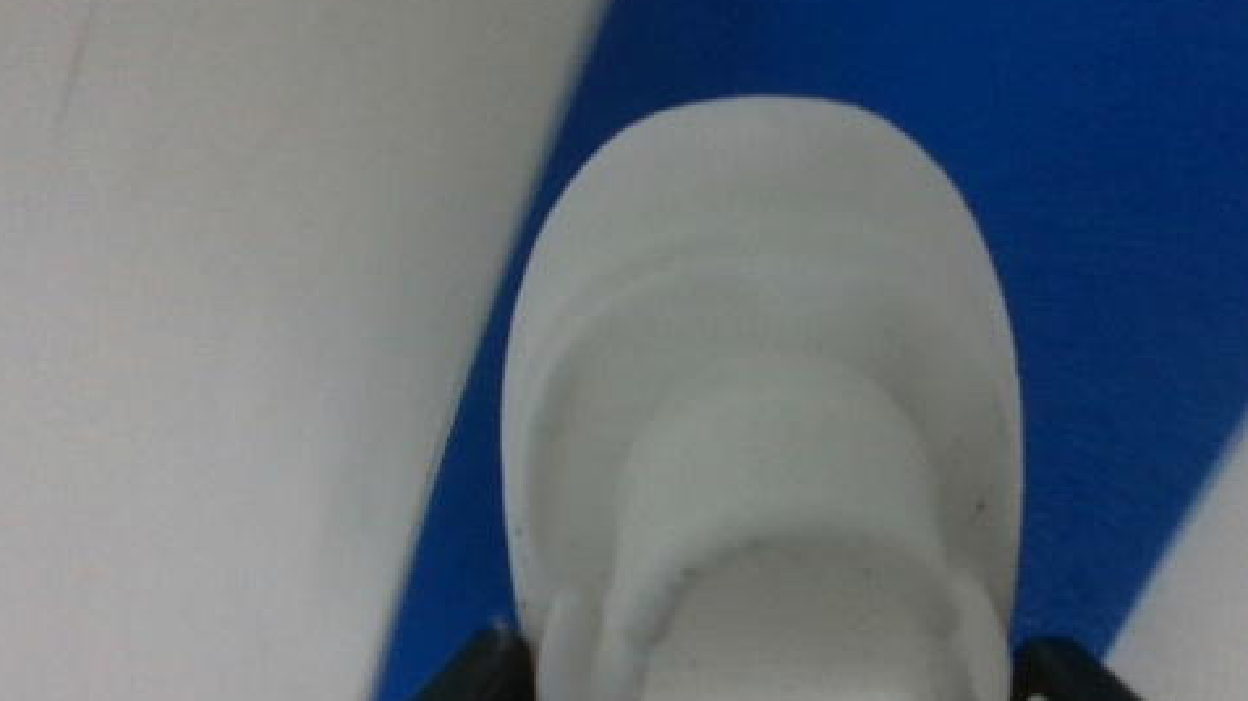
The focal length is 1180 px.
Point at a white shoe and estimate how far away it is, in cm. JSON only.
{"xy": [762, 404], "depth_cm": 13.6}
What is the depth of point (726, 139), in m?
0.152
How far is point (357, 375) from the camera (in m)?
0.172
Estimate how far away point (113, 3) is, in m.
0.163
